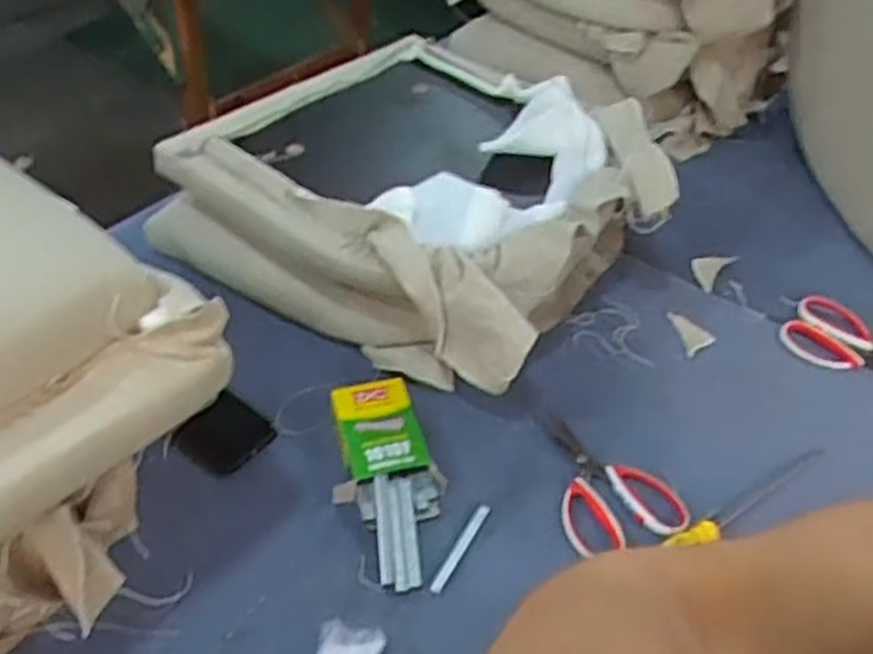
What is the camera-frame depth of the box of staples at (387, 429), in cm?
81.5
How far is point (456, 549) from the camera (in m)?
0.75
